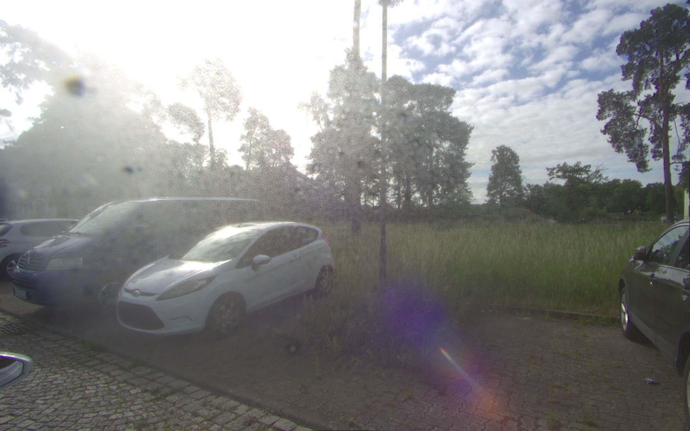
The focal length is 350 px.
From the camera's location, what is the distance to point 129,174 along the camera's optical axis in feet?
122

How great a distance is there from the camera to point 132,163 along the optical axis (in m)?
38.0

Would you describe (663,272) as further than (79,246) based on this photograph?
No

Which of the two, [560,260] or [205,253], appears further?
[560,260]

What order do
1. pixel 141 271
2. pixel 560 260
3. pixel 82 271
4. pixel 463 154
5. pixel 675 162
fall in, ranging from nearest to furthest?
pixel 141 271, pixel 82 271, pixel 560 260, pixel 675 162, pixel 463 154

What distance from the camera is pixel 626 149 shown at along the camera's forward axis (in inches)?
1473

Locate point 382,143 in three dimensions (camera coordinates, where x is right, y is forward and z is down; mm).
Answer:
(587, 5508, -1178)

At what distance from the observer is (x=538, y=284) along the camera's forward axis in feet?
20.6

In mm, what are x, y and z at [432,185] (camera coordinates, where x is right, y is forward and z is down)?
(11725, 47543, -4712)

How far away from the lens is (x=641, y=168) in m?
36.6

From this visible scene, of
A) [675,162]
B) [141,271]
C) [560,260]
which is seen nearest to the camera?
[141,271]

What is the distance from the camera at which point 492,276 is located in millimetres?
6819

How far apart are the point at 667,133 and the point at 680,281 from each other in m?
42.7

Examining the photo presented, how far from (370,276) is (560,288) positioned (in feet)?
12.0

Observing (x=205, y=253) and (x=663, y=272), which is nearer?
(x=663, y=272)

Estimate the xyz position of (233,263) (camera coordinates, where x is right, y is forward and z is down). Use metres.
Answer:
(-1.57, 4.93, 0.56)

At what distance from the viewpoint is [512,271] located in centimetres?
707

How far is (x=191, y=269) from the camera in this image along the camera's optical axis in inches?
186

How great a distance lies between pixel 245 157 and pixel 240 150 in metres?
2.12

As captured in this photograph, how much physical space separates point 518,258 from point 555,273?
716mm

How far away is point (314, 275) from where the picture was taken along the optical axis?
21.4 feet

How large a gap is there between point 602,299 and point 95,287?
324 inches

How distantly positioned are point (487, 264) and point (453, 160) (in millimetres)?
40962
